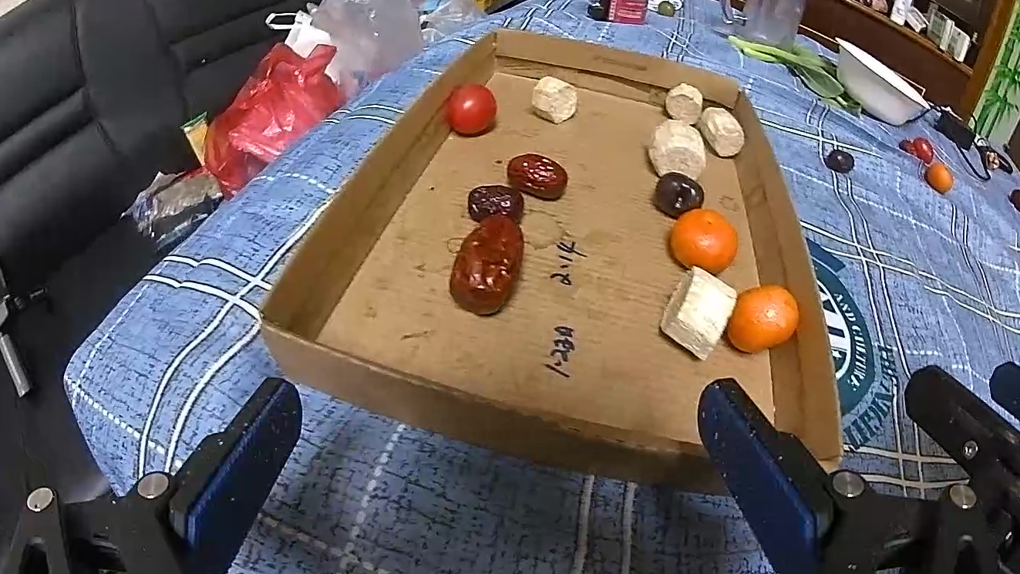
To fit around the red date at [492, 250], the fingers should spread 2.5 cm.
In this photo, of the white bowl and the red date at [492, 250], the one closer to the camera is the red date.
